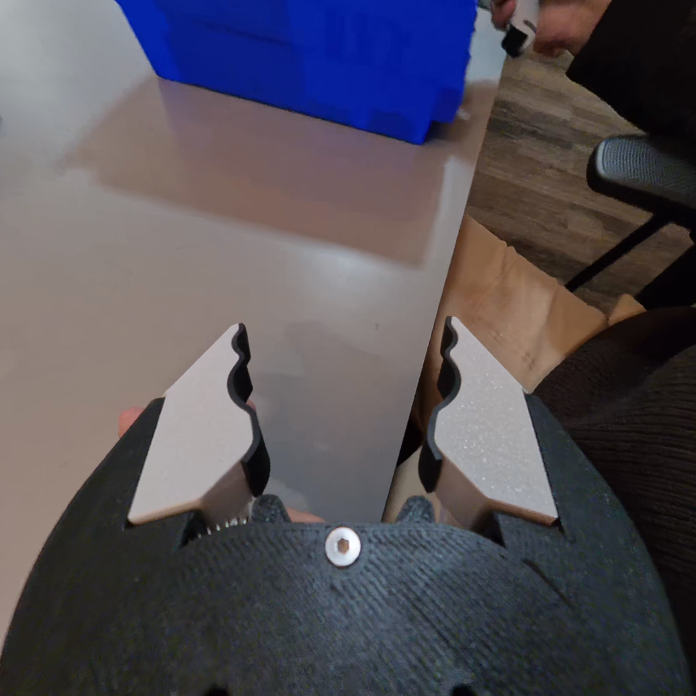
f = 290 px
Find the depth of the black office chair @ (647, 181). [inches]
approximately 9.7 in
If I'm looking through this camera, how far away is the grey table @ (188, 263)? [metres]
approximately 0.203 m
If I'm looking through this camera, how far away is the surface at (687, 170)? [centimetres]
approximately 25.1 cm
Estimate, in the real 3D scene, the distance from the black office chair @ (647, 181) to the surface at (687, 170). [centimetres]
approximately 4.2 cm
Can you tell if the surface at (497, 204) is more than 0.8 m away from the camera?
yes
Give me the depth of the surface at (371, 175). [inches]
approximately 10.2 in
